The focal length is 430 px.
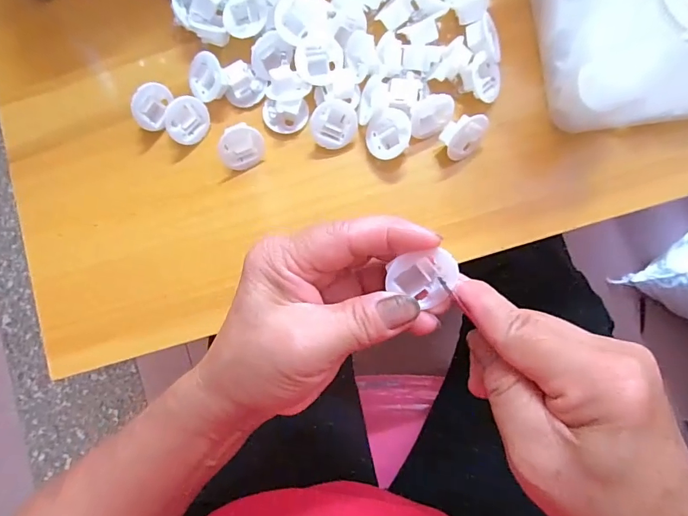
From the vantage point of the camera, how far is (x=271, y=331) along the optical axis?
178 millimetres

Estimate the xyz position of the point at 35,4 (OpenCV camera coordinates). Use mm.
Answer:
(-254, -208, 342)

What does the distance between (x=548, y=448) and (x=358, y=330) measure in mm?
85

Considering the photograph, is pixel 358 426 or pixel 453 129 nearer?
pixel 453 129

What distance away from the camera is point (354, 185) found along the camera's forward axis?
31.3 centimetres

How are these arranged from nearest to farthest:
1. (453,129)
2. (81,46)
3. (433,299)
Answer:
(433,299) → (453,129) → (81,46)

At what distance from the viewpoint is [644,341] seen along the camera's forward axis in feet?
2.636

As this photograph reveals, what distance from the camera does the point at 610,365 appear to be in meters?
0.163

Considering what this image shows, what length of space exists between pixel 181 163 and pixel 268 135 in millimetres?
70

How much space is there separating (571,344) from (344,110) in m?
0.211

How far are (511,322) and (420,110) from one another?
17.5 cm

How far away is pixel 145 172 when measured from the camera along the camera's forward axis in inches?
12.52

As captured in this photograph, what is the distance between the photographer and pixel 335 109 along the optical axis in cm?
30.5

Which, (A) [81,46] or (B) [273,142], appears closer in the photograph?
(B) [273,142]

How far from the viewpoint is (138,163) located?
31.9cm

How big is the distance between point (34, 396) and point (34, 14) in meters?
0.718

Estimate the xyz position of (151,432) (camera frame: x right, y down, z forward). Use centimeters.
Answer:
(-9.6, 8.6, 20.7)

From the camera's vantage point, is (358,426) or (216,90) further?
(358,426)

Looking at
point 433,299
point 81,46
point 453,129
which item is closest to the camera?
point 433,299

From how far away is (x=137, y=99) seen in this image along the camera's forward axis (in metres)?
0.296

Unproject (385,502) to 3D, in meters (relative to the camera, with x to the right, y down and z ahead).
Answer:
(0.031, 0.185, 0.328)

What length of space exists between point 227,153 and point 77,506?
0.230m

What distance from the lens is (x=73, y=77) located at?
13.11 inches
